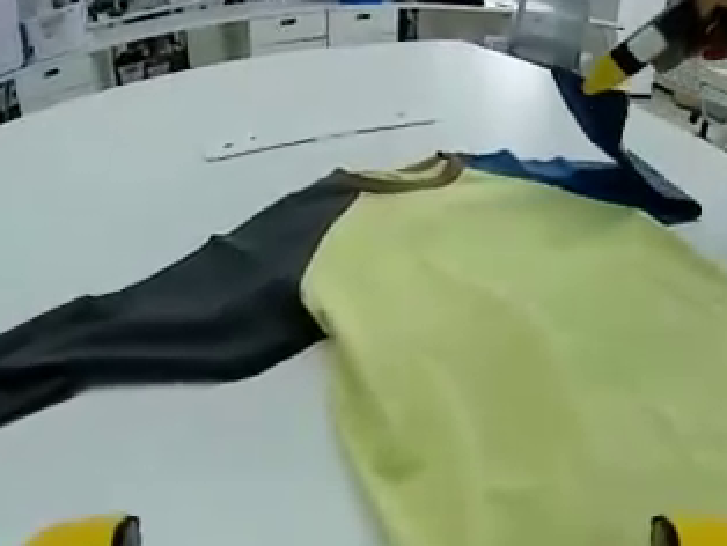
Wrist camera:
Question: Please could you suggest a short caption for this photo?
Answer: Robot gripper handling a multicoloured long-sleeved shirt

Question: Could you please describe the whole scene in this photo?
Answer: A long-sleeved garment in several colours is spread out on a large white table, with one of its sleeves held up by a yellow-tipped gripper at the upper right. Two more yellow tips show along the bottom edge of the view. Behind the table are drawers, shelves and assorted items in what looks like a workroom or lab.

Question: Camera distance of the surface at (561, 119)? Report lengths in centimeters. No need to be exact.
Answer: 65 centimeters.

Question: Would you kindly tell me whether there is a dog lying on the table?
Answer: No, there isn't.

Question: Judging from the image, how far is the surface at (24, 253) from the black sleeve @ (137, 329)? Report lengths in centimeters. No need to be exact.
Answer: 21 centimeters.

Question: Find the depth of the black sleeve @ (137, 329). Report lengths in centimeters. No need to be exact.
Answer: 28 centimeters.

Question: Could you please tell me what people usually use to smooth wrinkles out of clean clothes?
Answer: An iron or a steamer

